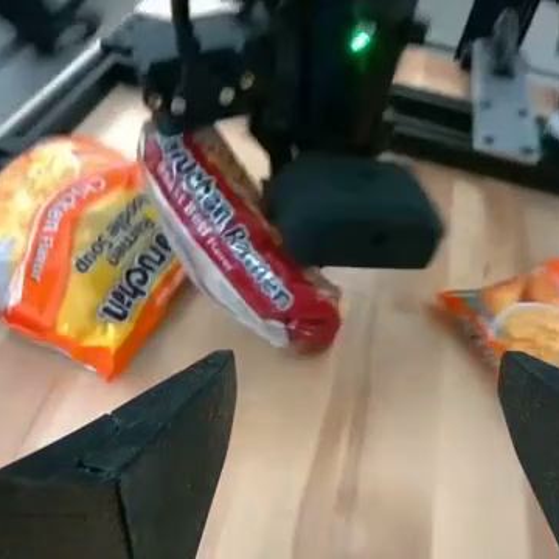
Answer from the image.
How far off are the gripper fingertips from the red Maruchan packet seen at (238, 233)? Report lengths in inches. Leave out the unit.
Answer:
4.4
